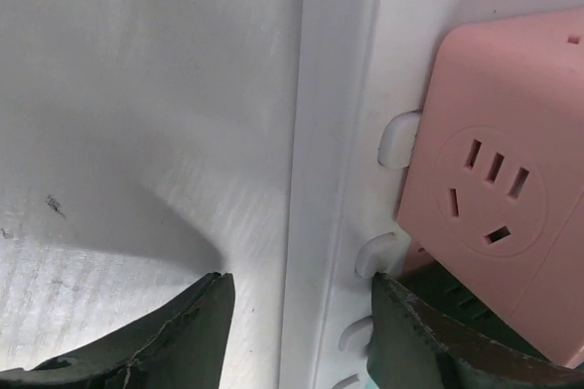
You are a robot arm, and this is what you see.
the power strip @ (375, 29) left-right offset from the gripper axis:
17 mm right
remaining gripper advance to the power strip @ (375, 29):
11 mm
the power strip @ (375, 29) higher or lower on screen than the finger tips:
higher
